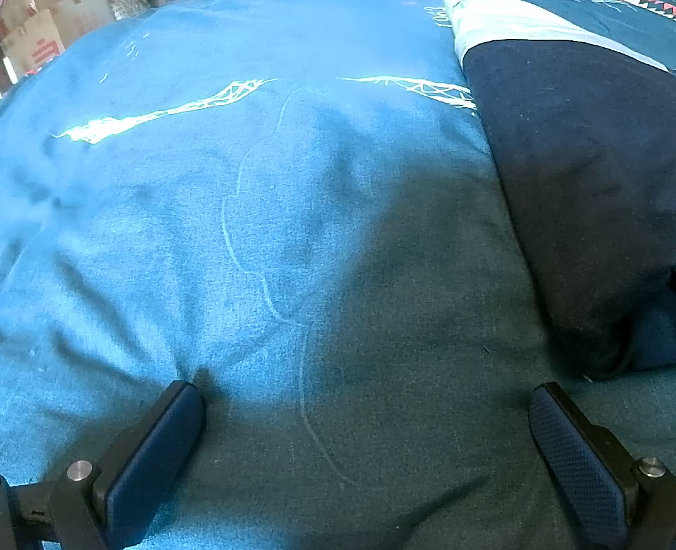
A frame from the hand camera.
the surface at 658,99 distance from viewpoint: 14 centimeters
the surface at 323,149 distance from viewpoint: 17 centimeters
nearer the camera, the surface at 250,321 or the surface at 86,234: The surface at 250,321
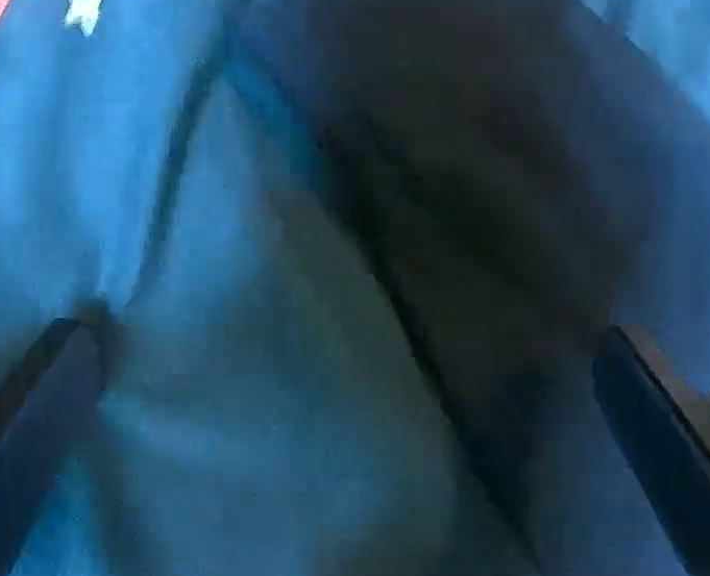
the surface at 584,418 distance from viewpoint: 13 centimeters
the surface at 79,330 distance from viewpoint: 9 centimeters
nearer the camera, the surface at 336,503 or the surface at 694,451: The surface at 694,451
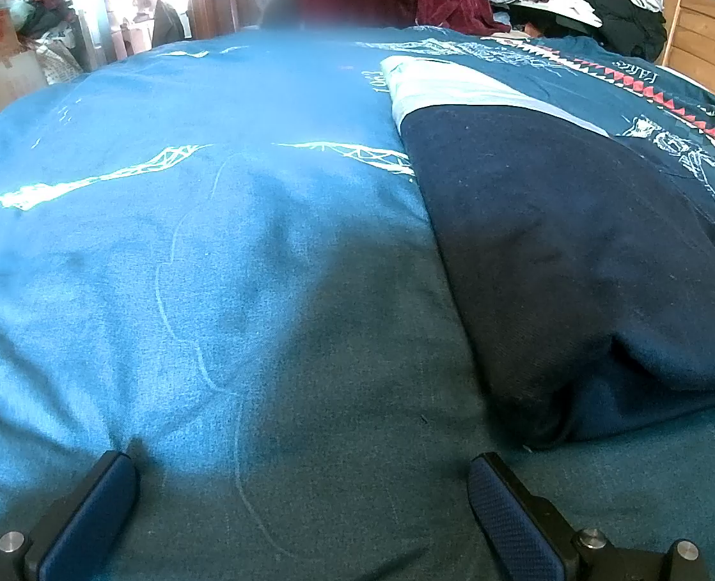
the surface at 143,564 distance from viewpoint: 7 centimeters
the surface at 494,192 distance from viewpoint: 15 centimeters
nearer the camera, the surface at 169,571 or the surface at 112,370: The surface at 169,571
